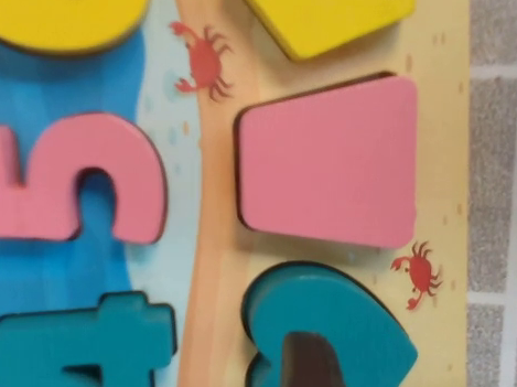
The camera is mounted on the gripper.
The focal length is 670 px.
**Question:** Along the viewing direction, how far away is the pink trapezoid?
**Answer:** From where the picture was taken, the pink trapezoid is about 5.0 inches away.

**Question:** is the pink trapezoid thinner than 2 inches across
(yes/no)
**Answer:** yes

